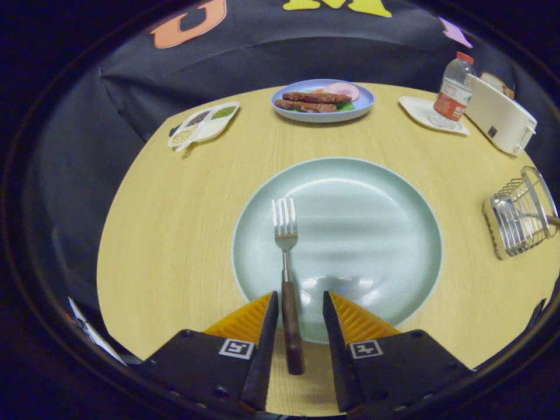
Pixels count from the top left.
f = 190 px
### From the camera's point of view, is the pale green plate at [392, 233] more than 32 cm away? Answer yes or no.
no

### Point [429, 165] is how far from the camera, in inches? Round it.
8

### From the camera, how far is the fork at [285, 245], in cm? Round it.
19

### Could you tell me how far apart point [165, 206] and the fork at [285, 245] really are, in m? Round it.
0.22

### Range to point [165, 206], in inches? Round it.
11

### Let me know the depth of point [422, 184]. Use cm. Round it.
19

